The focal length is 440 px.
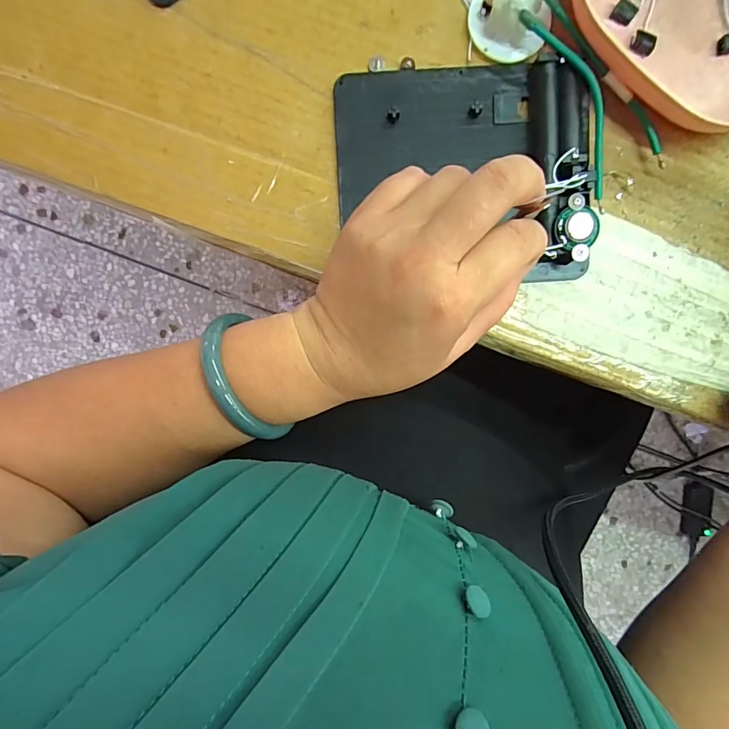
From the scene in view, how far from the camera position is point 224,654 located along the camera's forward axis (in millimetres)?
115

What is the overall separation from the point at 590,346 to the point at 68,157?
1.003 ft

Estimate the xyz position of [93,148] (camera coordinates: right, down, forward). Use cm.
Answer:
(-14.5, -11.4, 25.1)

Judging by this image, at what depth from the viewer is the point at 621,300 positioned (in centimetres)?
24.8

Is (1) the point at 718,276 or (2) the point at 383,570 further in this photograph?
(1) the point at 718,276

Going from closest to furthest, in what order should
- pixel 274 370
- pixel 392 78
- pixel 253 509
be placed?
pixel 253 509
pixel 274 370
pixel 392 78

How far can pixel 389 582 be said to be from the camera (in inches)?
5.89

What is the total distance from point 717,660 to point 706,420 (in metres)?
0.145

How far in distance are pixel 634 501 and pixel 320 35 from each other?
3.765ft

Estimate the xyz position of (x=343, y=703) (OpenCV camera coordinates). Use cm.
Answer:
(-0.6, 10.0, 12.0)

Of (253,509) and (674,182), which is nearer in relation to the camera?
(253,509)

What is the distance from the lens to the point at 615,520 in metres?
1.022

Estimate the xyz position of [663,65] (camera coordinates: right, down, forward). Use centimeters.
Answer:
(15.7, -15.5, 24.1)

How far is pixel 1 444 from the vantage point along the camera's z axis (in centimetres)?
20.5

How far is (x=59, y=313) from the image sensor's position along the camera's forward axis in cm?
102.3

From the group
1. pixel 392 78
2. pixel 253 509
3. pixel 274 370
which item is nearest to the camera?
pixel 253 509

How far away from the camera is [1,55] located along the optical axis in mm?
253

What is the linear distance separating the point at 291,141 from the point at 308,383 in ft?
0.436

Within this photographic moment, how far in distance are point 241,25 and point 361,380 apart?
19.7 cm

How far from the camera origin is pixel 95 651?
10.4 cm

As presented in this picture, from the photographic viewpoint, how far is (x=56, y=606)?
0.341 ft

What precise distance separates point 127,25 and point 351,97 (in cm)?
12.3
